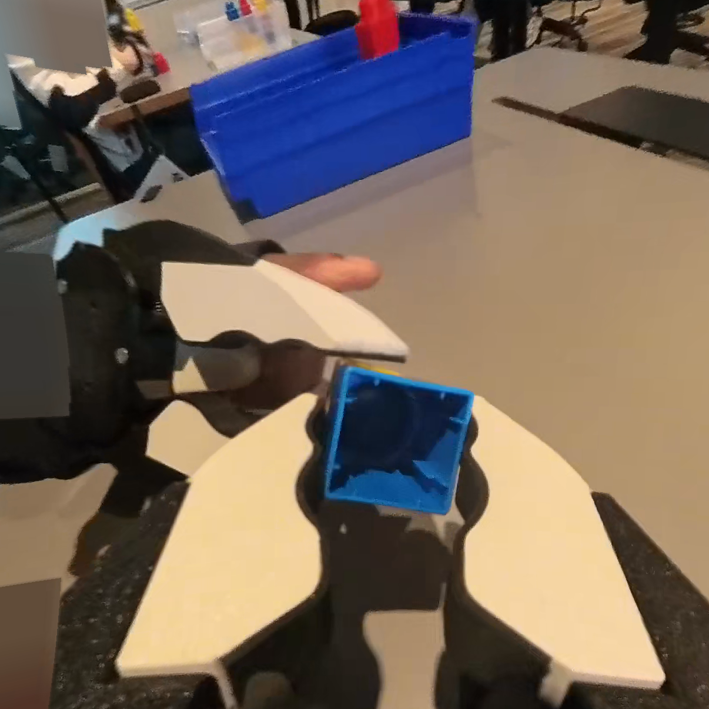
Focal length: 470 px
The surface at <359, 150> vs the surface at <207, 407>: how much deeper into the scene is the first in inches? Answer in JSON.

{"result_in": 14.6}

farther from camera: the surface at <547, 509> than the surface at <370, 33>? Answer in JSON.

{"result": false}

Is the camera closer to the surface at <93, 477> than to the surface at <164, 254>? Answer in JSON.

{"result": false}

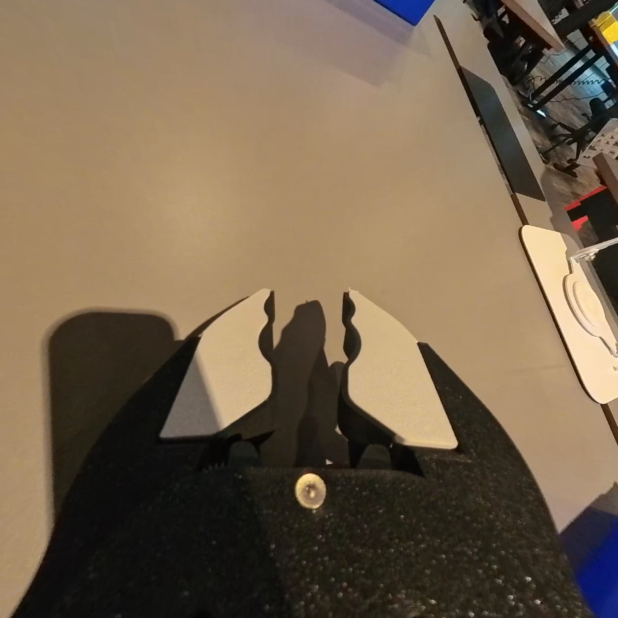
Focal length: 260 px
The surface at <211, 119> vs the surface at <379, 449>: how much deeper into the scene is the first in inches? Answer in JSON.

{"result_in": 4.9}

farther from camera: the surface at <611, 547> than the surface at <288, 222>? Answer in JSON.

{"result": true}

Is the camera closer to the surface at <399, 312> than to the surface at <213, 266>? Answer in JSON.

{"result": false}

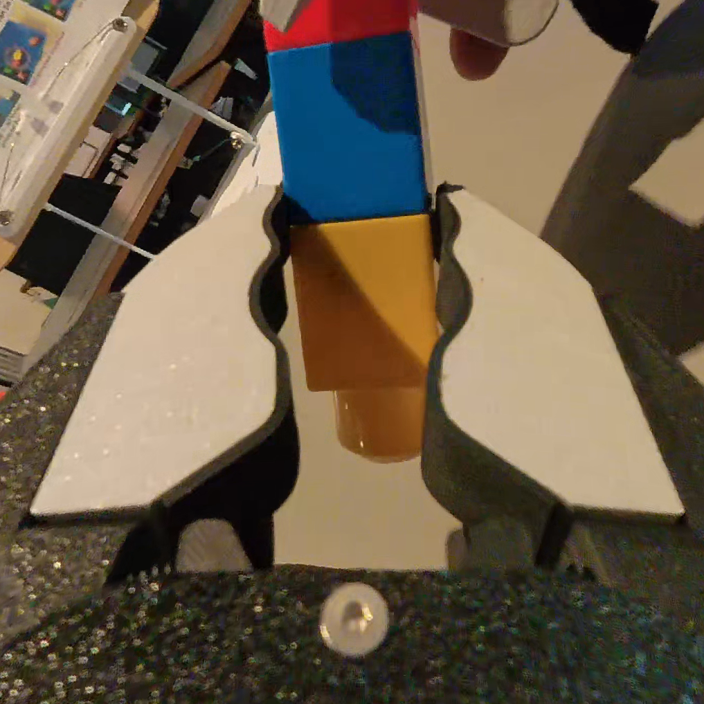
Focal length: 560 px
The surface at <138, 41> vs the surface at <488, 325>: how much deeper into the scene is the first in inches? Answer in JSON.

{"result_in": 14.6}

farther from camera: the surface at <356, 150> than the surface at <687, 540>? Answer in JSON.

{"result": true}

Is the camera closer to the surface at <538, 111> than to the surface at <187, 23>? Answer in JSON.

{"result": true}

